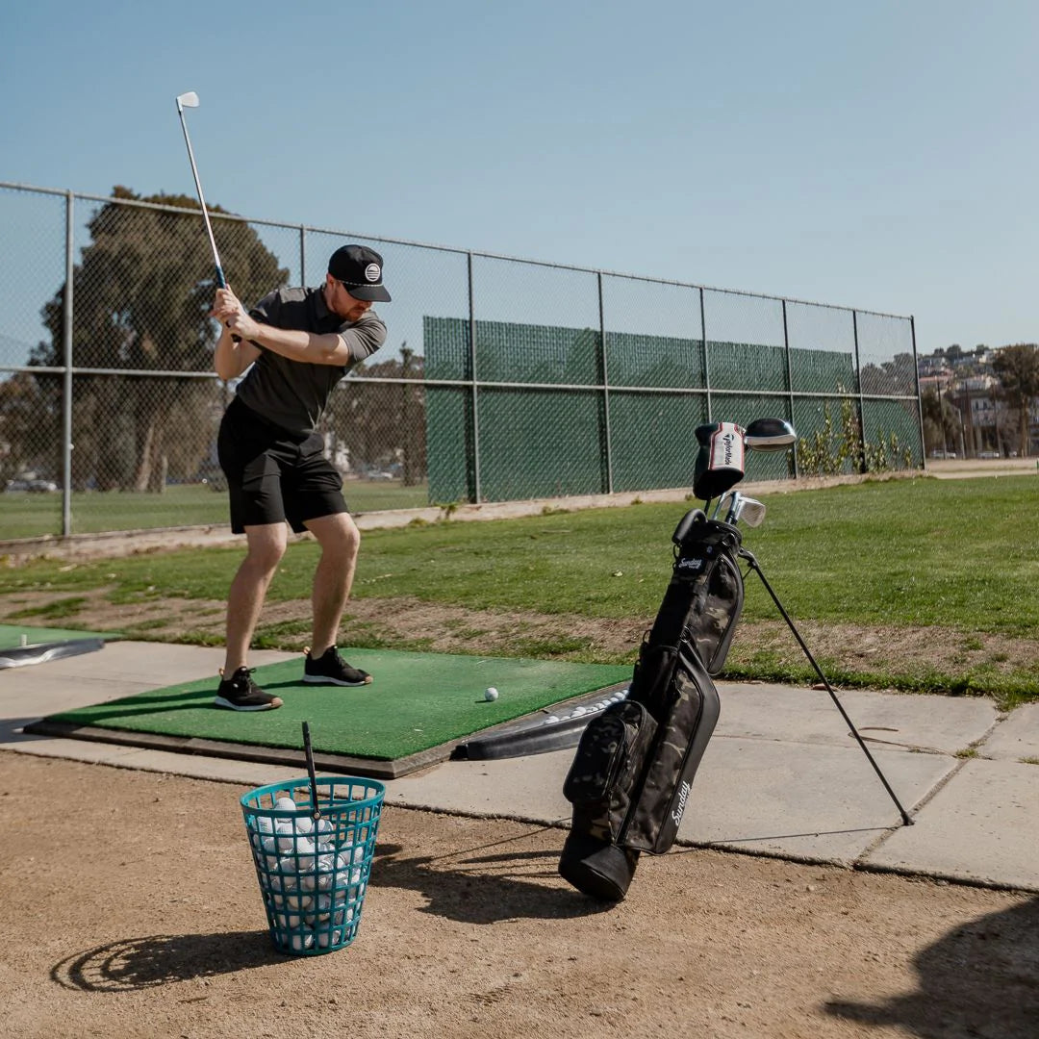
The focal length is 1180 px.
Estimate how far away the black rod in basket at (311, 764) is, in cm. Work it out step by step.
Endpoints: (304, 721), (317, 819)
Actual size ≈ 25.8 cm
Size in the image = √((317 - 304)² + (819 - 721)²) = 99 px
Depth = focal length × actual size / size in the image = 1180 × 25.8 / 99 = 307.5 cm
